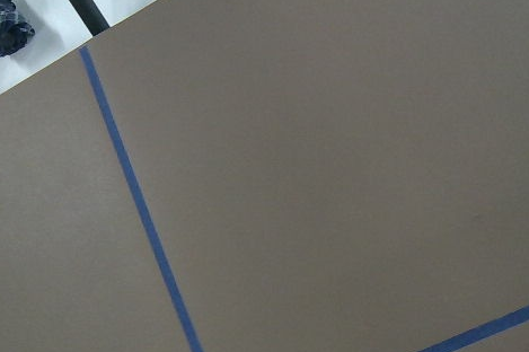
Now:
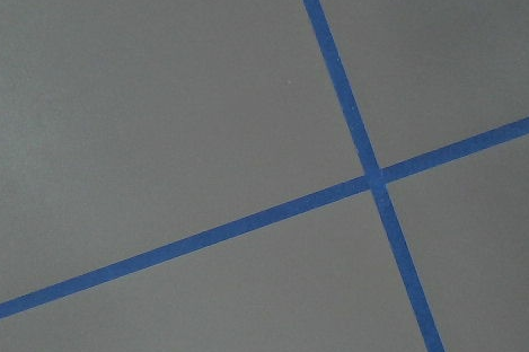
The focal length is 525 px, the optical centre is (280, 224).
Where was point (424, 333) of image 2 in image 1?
out of view
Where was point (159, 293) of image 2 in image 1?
out of view
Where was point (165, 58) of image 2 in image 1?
[84, 344]
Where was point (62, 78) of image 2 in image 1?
out of view
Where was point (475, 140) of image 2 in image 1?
out of view
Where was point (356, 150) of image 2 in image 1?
out of view
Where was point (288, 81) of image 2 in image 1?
out of view
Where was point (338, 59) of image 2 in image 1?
[201, 343]
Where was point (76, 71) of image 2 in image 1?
out of view
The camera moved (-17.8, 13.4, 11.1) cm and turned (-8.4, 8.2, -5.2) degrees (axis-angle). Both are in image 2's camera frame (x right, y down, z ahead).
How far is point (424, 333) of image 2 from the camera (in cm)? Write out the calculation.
Same point in image 1: out of view, so can't triangulate
Depth ~ 33.3 cm
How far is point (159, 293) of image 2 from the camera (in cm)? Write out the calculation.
Same point in image 1: out of view, so can't triangulate
Depth ~ 35.4 cm
